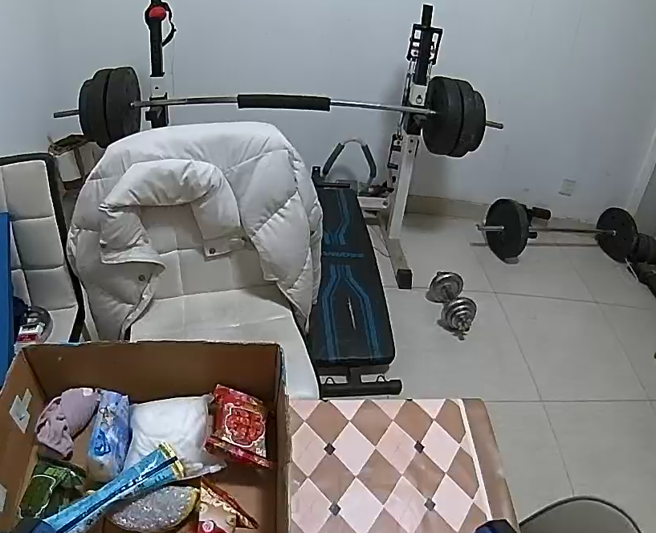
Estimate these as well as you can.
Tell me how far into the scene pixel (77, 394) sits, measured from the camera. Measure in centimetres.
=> It's about 53.5 centimetres away.
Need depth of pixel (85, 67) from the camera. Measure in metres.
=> That's 1.764 metres.
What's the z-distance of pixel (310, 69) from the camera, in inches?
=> 76.6 inches, roughly.
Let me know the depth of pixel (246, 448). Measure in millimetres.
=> It's about 503 millimetres away.
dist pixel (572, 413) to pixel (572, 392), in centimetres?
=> My estimate is 9.9 centimetres.
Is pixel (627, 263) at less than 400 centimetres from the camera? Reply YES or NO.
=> YES
